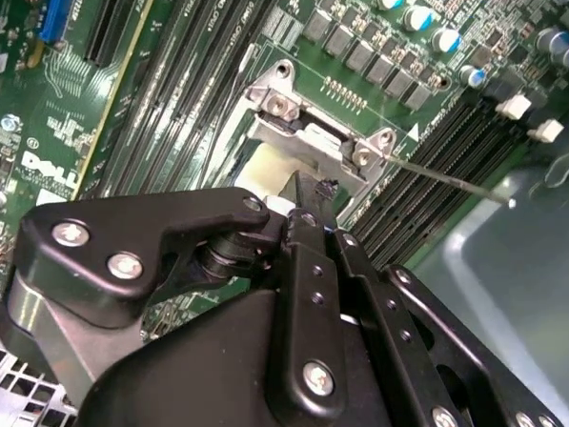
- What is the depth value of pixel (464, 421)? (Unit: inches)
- Approximately 2.7 inches.
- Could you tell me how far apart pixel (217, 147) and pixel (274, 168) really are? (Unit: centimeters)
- Best guess: 2.8 centimeters.
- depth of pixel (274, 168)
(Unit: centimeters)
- Depth: 17.2 centimeters.
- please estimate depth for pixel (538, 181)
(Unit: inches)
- Looks like 6.9 inches.
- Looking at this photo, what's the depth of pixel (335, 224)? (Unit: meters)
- Close to 0.138 meters.
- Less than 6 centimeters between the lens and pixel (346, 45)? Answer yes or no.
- no
